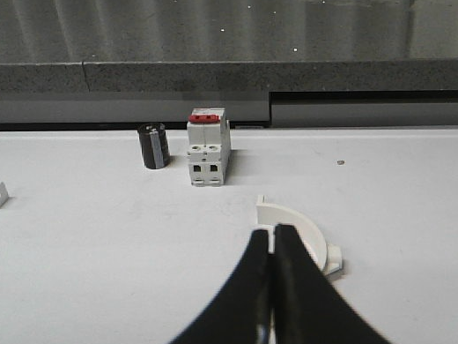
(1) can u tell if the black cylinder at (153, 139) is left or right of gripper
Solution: left
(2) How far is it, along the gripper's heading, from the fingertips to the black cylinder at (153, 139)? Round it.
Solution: about 14 inches
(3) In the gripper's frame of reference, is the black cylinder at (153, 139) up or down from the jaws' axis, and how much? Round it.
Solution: down 4 inches
